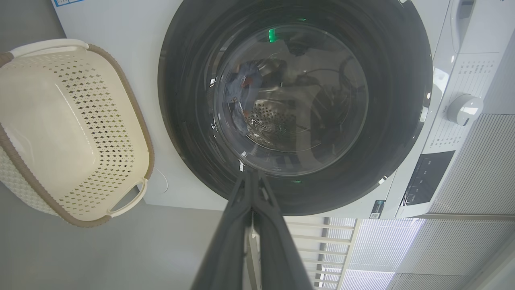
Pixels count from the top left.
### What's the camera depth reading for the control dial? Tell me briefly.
The distance from the camera to the control dial is 31.1 cm.

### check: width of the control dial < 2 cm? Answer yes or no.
no

